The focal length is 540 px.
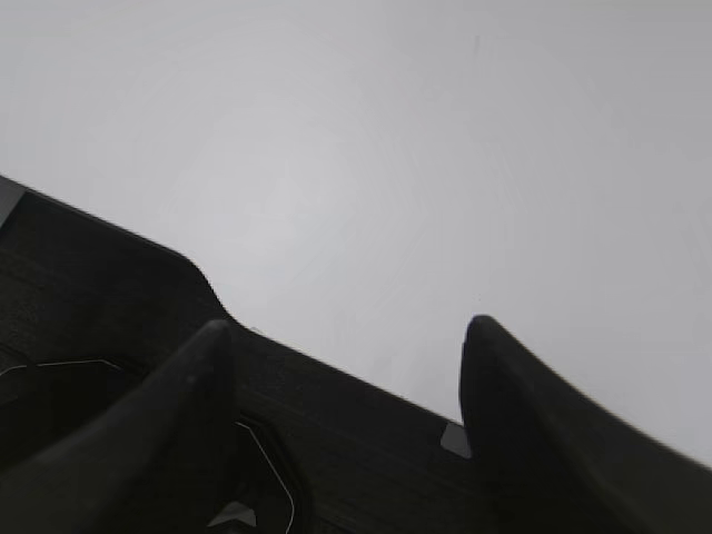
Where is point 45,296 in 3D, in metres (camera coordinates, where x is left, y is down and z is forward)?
(0.566, 0.091, 0.995)

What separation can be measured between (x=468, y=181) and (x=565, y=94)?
3.58 inches

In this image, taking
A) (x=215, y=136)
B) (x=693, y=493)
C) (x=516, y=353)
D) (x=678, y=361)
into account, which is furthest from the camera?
(x=215, y=136)

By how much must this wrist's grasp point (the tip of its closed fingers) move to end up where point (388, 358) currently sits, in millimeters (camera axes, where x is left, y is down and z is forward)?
(-18, 37, 180)

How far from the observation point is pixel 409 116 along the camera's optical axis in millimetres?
348

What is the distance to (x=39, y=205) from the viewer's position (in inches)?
41.20

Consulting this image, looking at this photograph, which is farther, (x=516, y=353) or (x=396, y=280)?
(x=396, y=280)

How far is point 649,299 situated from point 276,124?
0.245 m

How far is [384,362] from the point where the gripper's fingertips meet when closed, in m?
0.184

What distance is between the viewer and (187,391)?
0.289 ft

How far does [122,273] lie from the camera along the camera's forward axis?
1.009 m

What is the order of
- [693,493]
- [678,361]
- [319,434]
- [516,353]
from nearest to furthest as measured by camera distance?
[693,493] → [516,353] → [678,361] → [319,434]

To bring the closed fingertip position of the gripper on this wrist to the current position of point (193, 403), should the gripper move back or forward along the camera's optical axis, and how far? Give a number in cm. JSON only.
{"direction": "back", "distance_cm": 3.1}

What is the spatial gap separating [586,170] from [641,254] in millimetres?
59

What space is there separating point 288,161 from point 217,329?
23.7 cm

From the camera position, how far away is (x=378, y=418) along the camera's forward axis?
94.6 cm

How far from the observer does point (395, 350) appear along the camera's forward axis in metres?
0.302

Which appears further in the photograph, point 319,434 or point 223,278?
point 319,434

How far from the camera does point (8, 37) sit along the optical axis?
360 millimetres

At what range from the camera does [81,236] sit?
1.029 m

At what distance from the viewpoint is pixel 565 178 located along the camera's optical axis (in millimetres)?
336

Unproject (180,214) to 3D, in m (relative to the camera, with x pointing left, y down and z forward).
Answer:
(0.106, -0.019, 0.325)

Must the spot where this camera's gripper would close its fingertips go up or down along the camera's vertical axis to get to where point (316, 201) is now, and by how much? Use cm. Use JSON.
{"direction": "up", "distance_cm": 5.2}

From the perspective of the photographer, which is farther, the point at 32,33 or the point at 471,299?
the point at 32,33

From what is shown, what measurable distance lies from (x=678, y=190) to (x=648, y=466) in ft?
1.041

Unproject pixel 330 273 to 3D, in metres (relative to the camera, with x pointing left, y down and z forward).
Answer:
(0.016, 0.016, 0.315)

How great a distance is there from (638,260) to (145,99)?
31.6cm
